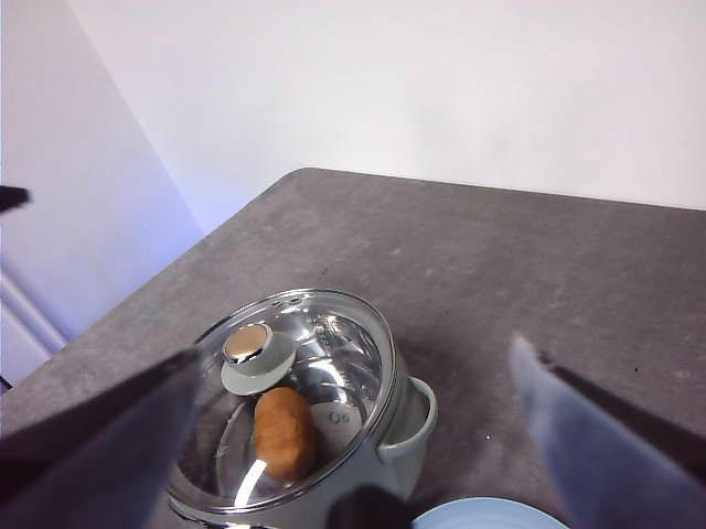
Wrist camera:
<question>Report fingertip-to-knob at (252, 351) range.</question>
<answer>33.3 centimeters</answer>
